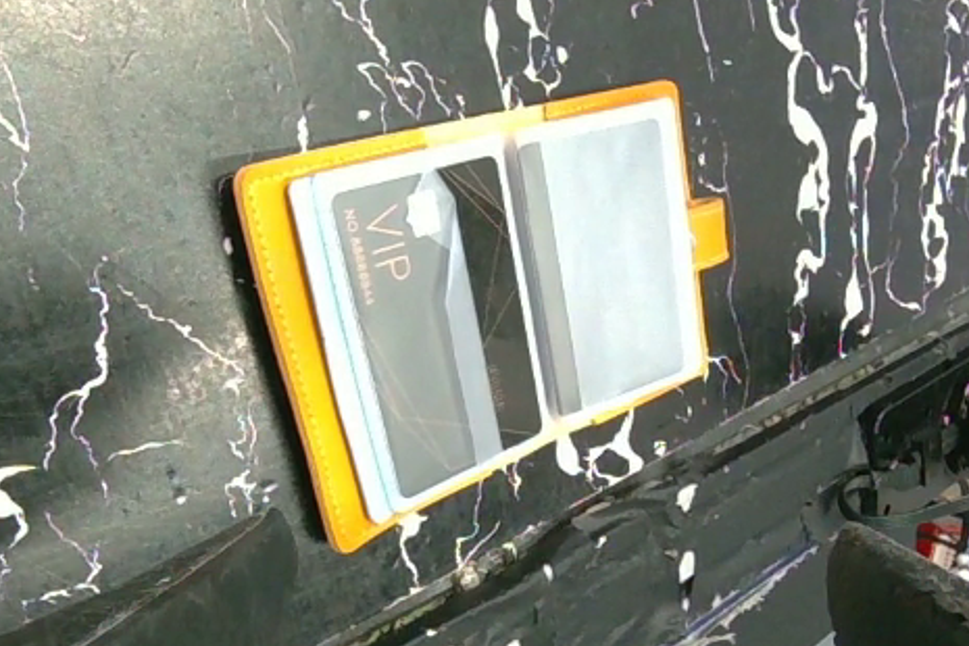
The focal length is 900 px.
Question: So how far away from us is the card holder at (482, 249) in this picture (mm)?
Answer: 254 millimeters.

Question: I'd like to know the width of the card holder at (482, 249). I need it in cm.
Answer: 9.9 centimeters.

